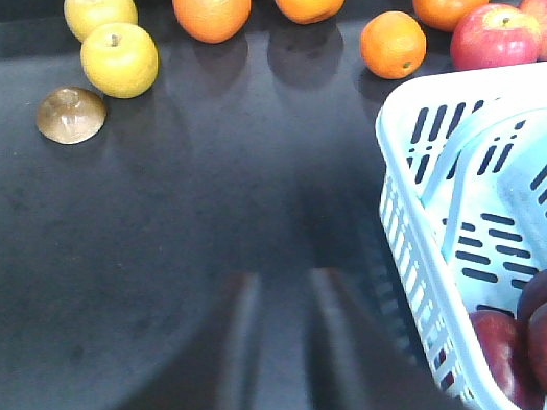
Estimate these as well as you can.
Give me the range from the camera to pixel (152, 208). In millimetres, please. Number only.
520
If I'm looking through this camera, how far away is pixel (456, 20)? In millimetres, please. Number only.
617
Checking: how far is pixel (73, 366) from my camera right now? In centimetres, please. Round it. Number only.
44
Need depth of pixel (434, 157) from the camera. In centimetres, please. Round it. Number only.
48
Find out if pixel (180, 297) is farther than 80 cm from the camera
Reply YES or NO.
NO.
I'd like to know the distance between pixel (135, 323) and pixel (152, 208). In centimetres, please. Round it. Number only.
12
